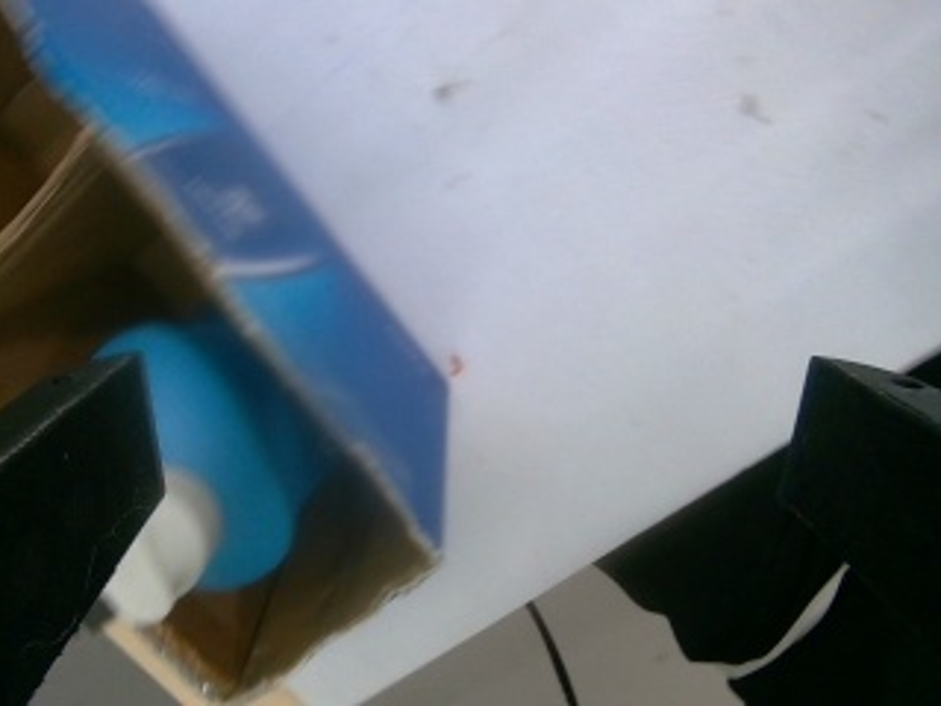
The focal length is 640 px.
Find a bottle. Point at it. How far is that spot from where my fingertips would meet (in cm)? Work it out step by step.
Where the fingertips would meet: at (460, 395), depth ≈ 11.4 cm
Bottle: at (242, 451), depth ≈ 17.8 cm
Ahead = object depth - fingertip depth = 17.8 - 11.4 = 6.4 cm
Right of the fingertips ≈ -5.5 cm
Down from the fingertips ≈ 2.0 cm
Straight-line distance = √(ahead² + right² + down²) = √(6.4² + (-5.5)² + 2.0²) = 8.7 cm
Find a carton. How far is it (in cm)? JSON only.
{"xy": [39, 198], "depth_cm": 16.5}
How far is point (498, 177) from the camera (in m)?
0.312
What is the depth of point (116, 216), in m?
0.235
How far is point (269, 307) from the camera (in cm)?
18.0
